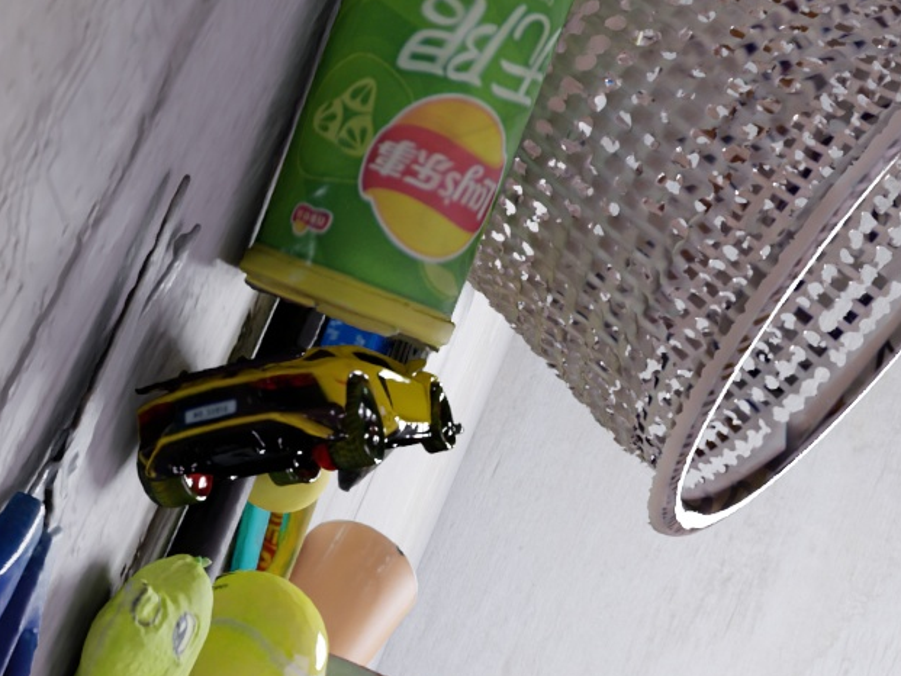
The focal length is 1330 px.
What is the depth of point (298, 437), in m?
0.40
